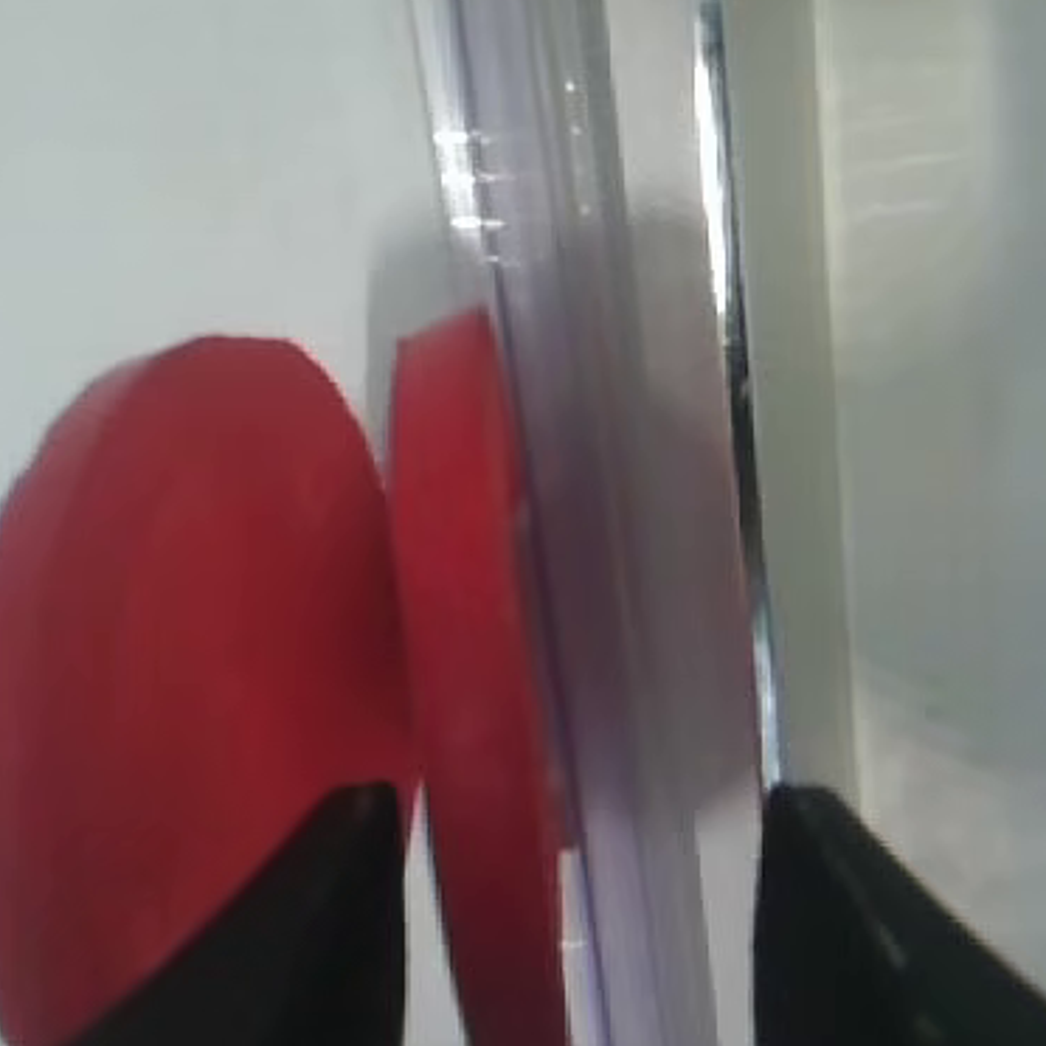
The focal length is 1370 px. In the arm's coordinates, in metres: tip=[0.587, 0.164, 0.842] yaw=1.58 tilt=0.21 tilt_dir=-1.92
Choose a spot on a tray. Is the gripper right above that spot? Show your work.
Tray: at (617, 645)
Going straight down, the gripper lands at: (580, 840)
Gap right in the picture ≈ -0.006 m (as if seen from straight overhead; perspective puts the point's pixel right of the landing spot)
Gap up in the picture ≈ -0.005 m (as if seen from straight overhead; perspective puts the point's pixel above the landing spot)
Picture right, in the arm's axes = (cos(yaw), sin(yaw)) = (cos(1.58), sin(1.58)) = (-0.009, 1.000)
Picture up, in the arm's axes = (-sin(yaw), cos(yaw)) = (-1.000, -0.009)
Move = gap right * picture right + gap up * picture up = -0.006 * (-0.009, 1.000) + (-0.005) * (-1.000, -0.009) = (0.005, -0.006) m
New position = tip + move = (0.587, 0.164) + (0.005, -0.006) = (0.592, 0.158) m
Distance to move = sqrt(0.005^2 + (-0.006)^2) = 0.008 m
Lined up (within 0.02 m)? 0.008 < 0.02, so yes
